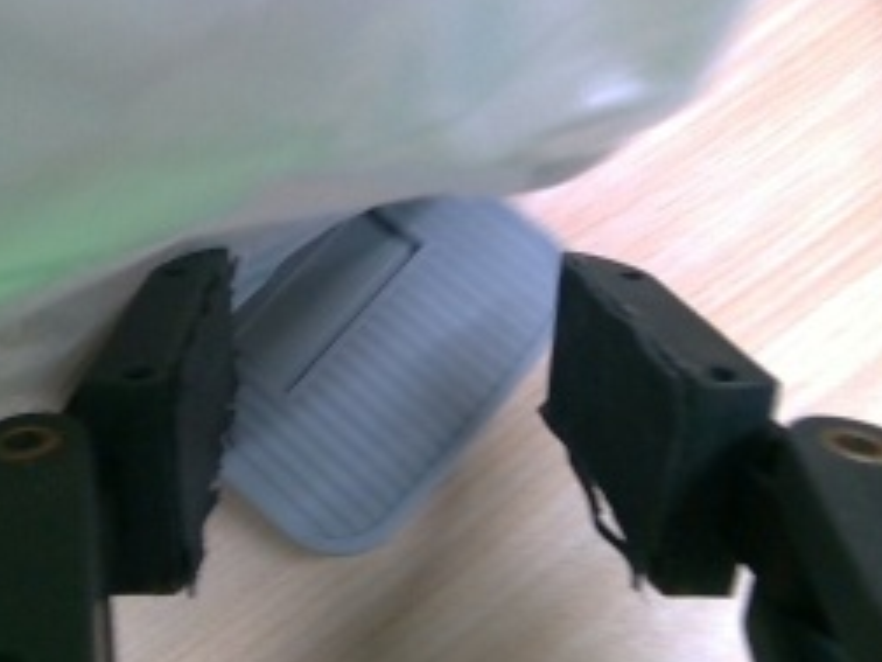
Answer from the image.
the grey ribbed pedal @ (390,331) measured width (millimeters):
42
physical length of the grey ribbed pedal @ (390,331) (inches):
2.6
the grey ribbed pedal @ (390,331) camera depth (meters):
0.135
